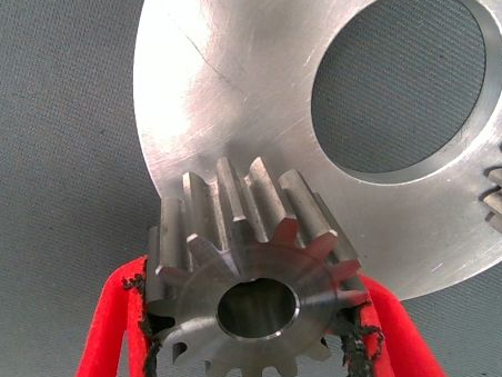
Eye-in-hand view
i need the depth for the smaller gear at <251, 265>
Round it. Depth: 3 in.
